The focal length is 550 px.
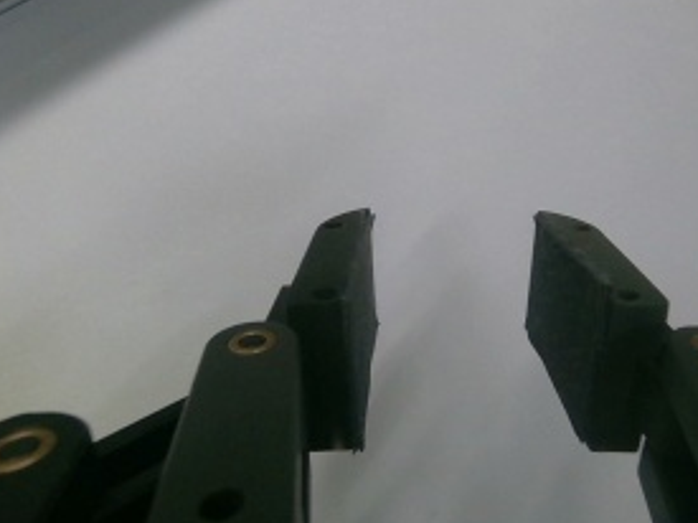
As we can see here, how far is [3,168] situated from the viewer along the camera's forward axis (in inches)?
6.66

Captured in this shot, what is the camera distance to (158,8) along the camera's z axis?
0.656 ft

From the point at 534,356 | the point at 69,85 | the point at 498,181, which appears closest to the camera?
the point at 534,356

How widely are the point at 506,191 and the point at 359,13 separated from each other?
88 millimetres

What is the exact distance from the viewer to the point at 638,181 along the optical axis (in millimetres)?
161

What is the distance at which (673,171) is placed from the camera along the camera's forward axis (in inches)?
6.41

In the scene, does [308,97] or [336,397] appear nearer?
[336,397]

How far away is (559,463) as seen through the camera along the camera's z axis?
124 mm

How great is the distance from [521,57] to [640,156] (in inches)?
2.12

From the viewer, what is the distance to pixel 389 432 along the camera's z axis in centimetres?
12.9

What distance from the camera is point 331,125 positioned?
0.174 metres

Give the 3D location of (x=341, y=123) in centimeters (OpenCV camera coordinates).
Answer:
(-0.2, -4.3, 17.5)

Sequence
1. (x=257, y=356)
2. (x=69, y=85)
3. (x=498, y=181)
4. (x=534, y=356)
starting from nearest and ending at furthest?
(x=257, y=356) → (x=534, y=356) → (x=498, y=181) → (x=69, y=85)

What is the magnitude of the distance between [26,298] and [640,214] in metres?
0.170

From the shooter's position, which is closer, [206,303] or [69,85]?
[206,303]

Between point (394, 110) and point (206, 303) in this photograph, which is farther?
point (394, 110)

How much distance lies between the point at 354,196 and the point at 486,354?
5.9 cm

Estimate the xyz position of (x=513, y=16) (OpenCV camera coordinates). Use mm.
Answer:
(60, -89, 196)

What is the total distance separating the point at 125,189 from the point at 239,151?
0.110 ft

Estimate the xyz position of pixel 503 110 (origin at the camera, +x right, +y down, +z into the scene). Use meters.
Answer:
(0.051, -0.049, 0.175)

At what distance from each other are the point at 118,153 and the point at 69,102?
0.026m

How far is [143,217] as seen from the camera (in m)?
0.160

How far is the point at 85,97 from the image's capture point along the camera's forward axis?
181 mm
